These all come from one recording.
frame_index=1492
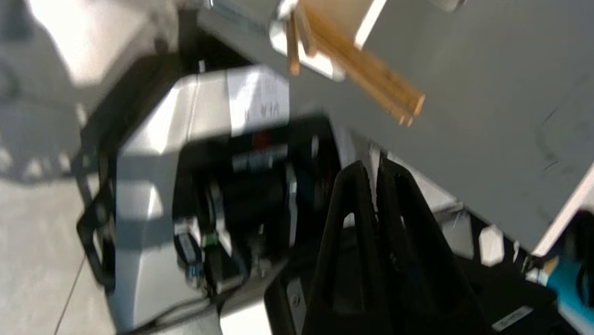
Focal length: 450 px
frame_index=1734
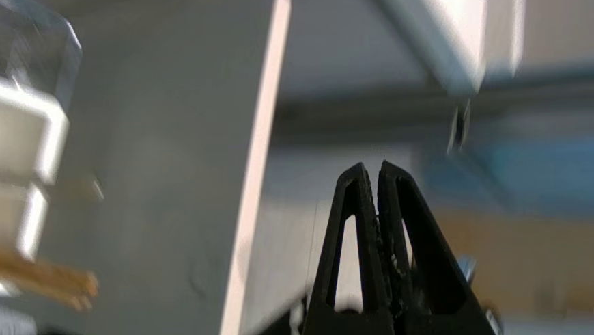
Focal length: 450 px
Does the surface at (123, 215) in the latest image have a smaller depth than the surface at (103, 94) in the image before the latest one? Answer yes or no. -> Yes
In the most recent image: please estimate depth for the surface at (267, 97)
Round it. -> 35 centimetres
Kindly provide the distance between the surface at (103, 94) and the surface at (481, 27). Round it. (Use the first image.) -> 73 centimetres
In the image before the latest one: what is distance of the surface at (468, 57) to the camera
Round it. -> 30 centimetres
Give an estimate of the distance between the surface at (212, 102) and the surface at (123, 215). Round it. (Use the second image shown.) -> 13 centimetres
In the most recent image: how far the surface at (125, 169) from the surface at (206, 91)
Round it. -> 11 centimetres
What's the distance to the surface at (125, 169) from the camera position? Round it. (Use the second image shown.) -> 41 centimetres
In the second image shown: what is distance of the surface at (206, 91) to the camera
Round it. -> 38 centimetres
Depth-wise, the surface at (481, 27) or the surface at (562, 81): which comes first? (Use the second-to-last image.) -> The surface at (562, 81)
